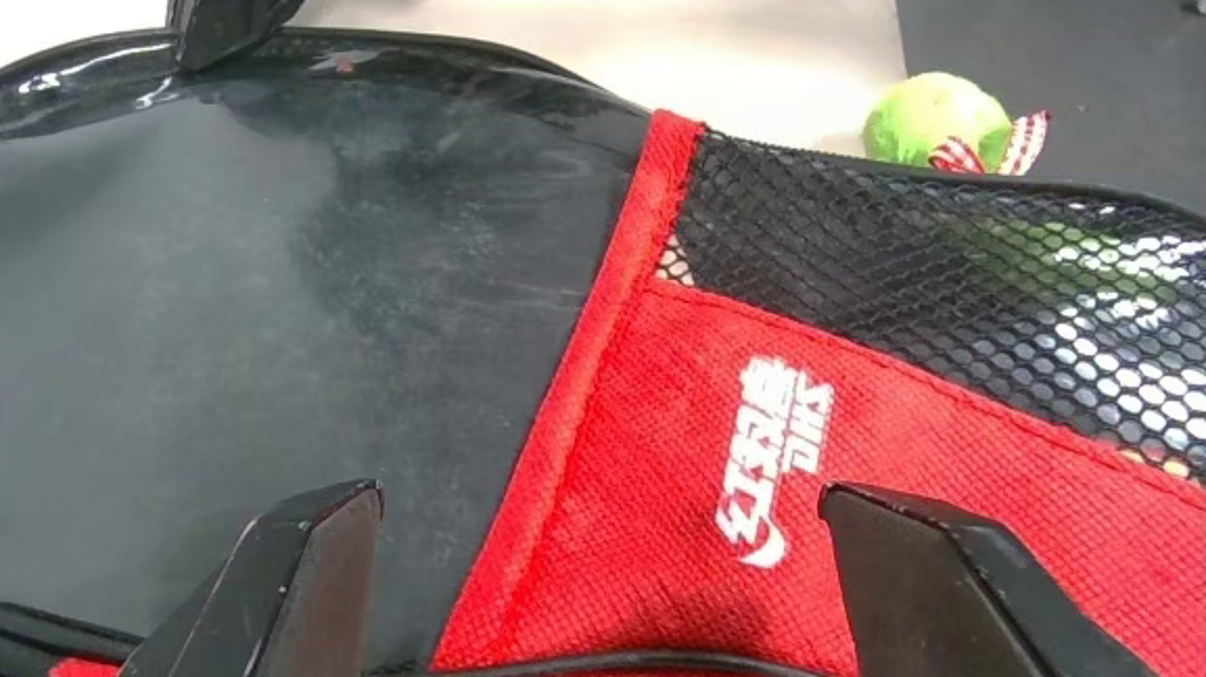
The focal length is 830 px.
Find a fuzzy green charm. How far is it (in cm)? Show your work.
Location: (929, 109)
Edges: (871, 115), (1013, 126)
Size in pixels = sqrt((1013 - 871)^2 + (126 - 115)^2) = 142 px
True size: about 3.5 cm
Depth = focal length * true size / size in pixels = 830 * 3.5 / 142 = 20.5 cm
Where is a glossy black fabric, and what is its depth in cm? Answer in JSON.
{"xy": [172, 304], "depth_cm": 15.9}
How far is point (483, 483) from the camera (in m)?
0.14
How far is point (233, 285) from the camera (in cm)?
16.2
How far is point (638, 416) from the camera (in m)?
0.14
